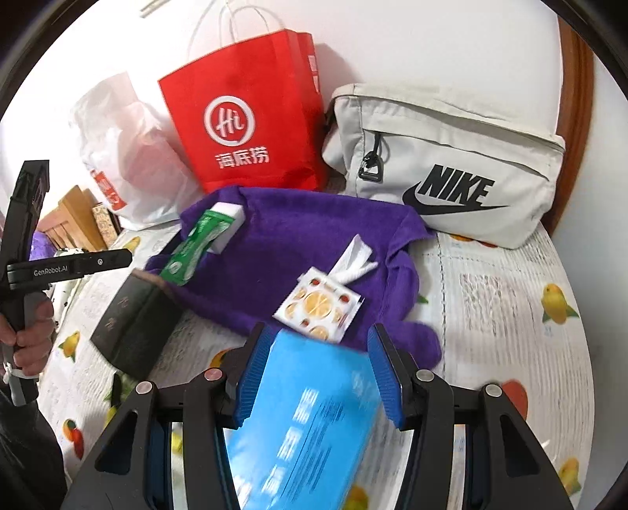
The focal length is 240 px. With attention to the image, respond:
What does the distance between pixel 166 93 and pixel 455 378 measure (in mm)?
533

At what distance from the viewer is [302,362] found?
0.516 ft

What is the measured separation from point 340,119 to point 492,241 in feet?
0.856

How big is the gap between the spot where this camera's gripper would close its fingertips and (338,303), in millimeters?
99

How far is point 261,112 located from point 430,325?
335mm

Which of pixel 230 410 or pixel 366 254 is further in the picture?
pixel 366 254

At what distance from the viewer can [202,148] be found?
33.2 centimetres

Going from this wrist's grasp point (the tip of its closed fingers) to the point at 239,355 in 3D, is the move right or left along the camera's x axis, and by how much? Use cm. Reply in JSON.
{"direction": "left", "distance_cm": 3.2}

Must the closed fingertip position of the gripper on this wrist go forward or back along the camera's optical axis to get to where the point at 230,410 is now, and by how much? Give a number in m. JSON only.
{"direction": "back", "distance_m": 0.066}

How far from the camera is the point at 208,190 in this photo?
407 mm

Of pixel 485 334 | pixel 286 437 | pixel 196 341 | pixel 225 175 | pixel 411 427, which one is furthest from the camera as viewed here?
pixel 225 175

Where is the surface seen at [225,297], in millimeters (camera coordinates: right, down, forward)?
(-112, 36, 273)

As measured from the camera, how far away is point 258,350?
0.311 ft

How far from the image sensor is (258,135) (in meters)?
0.304

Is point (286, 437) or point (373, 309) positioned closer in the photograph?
point (286, 437)

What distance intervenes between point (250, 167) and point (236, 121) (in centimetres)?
8.3

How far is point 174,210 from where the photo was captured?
0.388 metres

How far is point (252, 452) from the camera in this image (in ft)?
0.385

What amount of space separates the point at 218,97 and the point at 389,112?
0.769 ft

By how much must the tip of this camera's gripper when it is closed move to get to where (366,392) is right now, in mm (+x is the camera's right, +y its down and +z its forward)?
(29, 45, 9)

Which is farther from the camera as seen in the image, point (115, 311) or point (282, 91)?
point (282, 91)

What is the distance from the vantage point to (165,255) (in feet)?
1.005

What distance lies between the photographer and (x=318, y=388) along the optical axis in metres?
0.143

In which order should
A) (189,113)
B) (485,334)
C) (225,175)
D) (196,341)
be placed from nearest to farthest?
(485,334) → (196,341) → (189,113) → (225,175)

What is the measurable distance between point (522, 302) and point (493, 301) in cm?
4.5

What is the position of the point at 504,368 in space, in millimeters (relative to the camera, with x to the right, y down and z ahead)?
(184, 101, 171)

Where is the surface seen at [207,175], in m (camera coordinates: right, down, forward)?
(-0.201, -0.164, 0.378)
